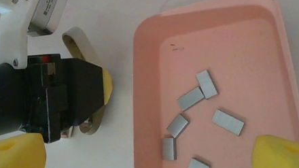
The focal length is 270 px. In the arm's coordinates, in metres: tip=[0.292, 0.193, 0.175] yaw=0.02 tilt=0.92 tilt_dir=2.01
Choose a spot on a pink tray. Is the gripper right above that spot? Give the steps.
Pink tray: pixel (214, 4)
Going straight down, the gripper lands at: (236, 148)
Offset right in the picture: about 0.000 m
Offset up in the picture: about 0.120 m
Picture right, in the arm's axes = (cos(yaw), sin(yaw)) = (cos(0.02), sin(0.02)) = (1.000, 0.020)
Picture up, in the arm's axes = (-sin(yaw), cos(yaw)) = (-0.020, 1.000)
Move = offset right * picture right + offset up * picture up = 0.000 * (1.000, 0.020) + 0.120 * (-0.020, 1.000) = (-0.002, 0.120) m
Target = tip + move = (0.292, 0.193) + (-0.002, 0.120) = (0.290, 0.313) m
Length of the move = sqrt((-0.002)^2 + 0.120^2) = 0.120 m
Lined up (within 0.02 m)? 0.120 >= 0.02, so no
